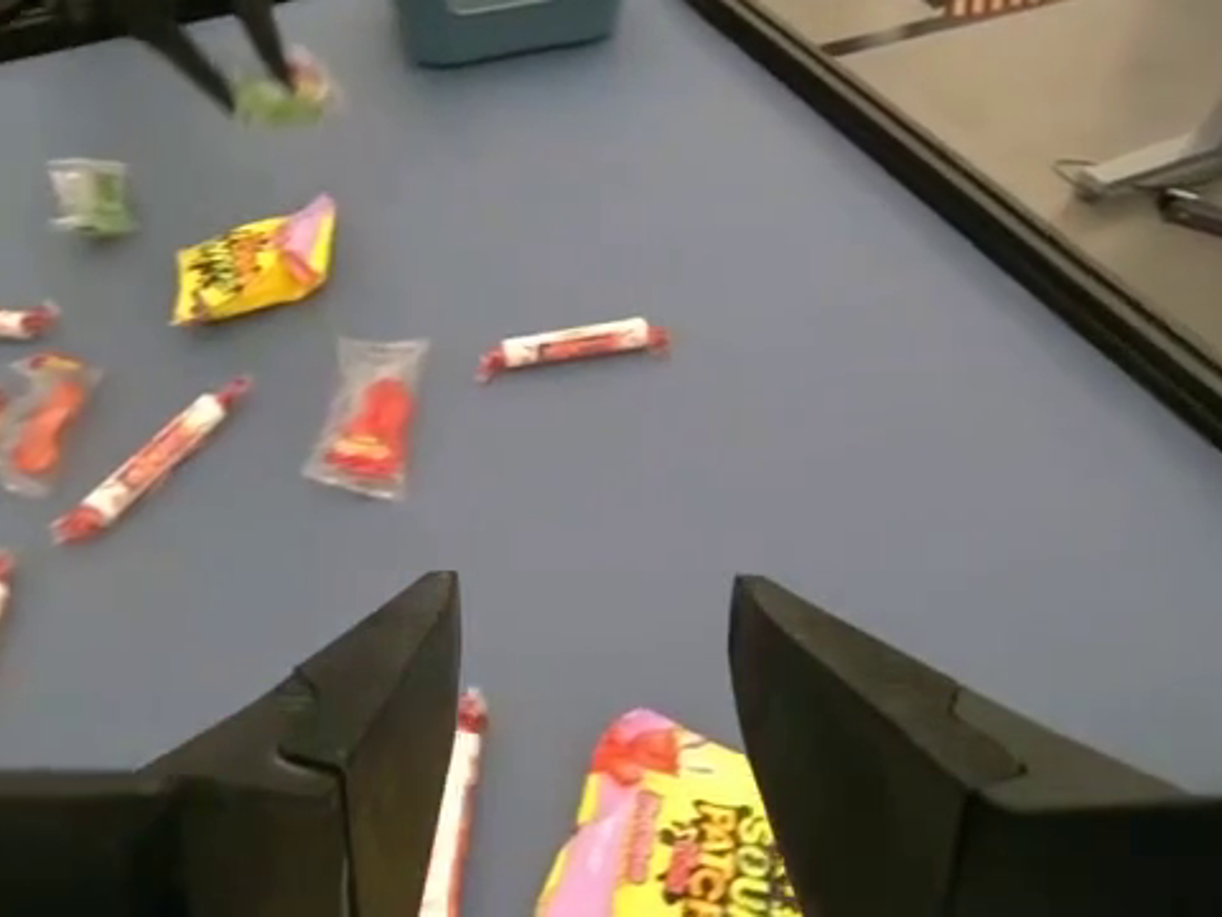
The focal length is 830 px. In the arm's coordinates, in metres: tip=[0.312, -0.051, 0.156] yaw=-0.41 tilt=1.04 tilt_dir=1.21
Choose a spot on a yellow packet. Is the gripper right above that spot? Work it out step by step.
Yellow packet: at (686, 829)
Spot straight below the gripper: (605, 874)
Error right in the image ≈ 0.023 m
Error up in the image ≈ 0.011 m
Image right, in the arm's axes = (cos(yaw), sin(yaw)) = (cos(-0.41), sin(-0.41)) = (0.917, -0.399)
Image up, in the arm's axes = (-sin(yaw), cos(yaw)) = (0.399, 0.917)
Move = error right × image right + error up × image up = 0.023 × (0.917, -0.399) + 0.011 × (0.399, 0.917) = (0.025, 0.001) m
Target = tip + move = (0.312, -0.051) + (0.025, 0.001) = (0.337, -0.050) m
Length of the move = √(0.025² + 0.001²) = 0.025 m
Lined up (within 0.02 m)? 0.025 ≥ 0.02, so no
